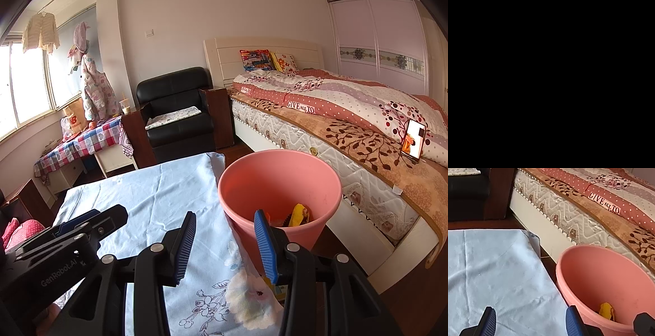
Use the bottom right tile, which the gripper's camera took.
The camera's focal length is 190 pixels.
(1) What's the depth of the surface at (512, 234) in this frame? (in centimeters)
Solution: 42.6 cm
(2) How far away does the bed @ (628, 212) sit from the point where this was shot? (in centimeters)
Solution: 72.5 cm
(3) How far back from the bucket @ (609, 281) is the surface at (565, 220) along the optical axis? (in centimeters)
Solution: 50.4 cm
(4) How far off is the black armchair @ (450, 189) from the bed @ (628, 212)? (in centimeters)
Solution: 107.5 cm
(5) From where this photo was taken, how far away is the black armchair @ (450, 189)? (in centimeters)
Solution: 112.2 cm
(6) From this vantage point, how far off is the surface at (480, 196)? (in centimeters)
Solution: 128.6 cm
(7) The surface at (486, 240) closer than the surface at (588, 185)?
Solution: Yes
